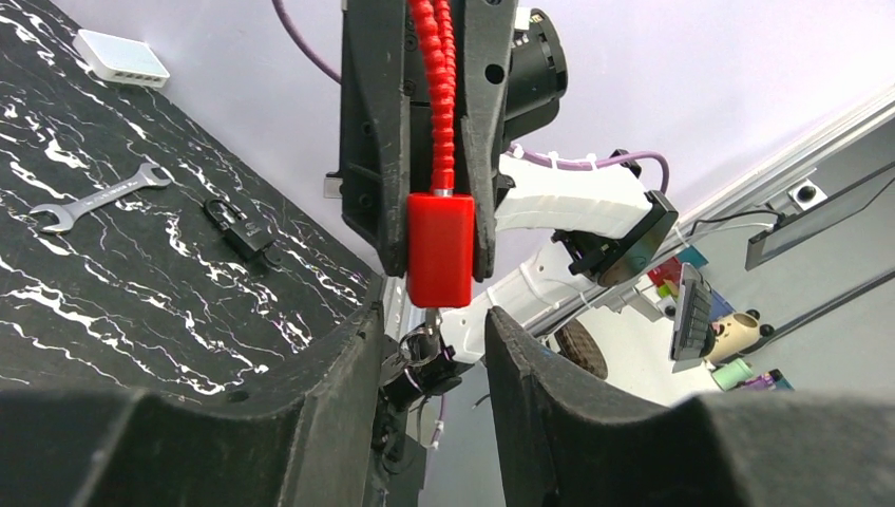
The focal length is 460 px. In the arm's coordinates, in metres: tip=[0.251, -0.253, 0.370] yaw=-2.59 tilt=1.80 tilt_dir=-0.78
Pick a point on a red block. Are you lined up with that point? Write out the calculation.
Red block: at (438, 245)
Spot straight below the gripper: below the picture
Error right in the picture ≈ -0.021 m
Error up in the picture ≈ -0.011 m (measured in the arm's xy plane; from this camera angle, the point appears above the landing spot)
Picture right, in the arm's axes = (cos(yaw), sin(yaw)) = (cos(-2.59), sin(-2.59)) = (-0.852, -0.524)
Picture up, in the arm's axes = (-sin(yaw), cos(yaw)) = (0.524, -0.852)
Move = error right × picture right + error up × picture up = -0.021 × (-0.852, -0.524) + (-0.011) × (0.524, -0.852) = (0.012, 0.020) m
New position = tip + move = (0.251, -0.253) + (0.012, 0.020) = (0.263, -0.233) m
Length of the move = √(0.012² + 0.020²) = 0.023 m
Lined up (within 0.02 m)? 0.023 ≥ 0.02, so no
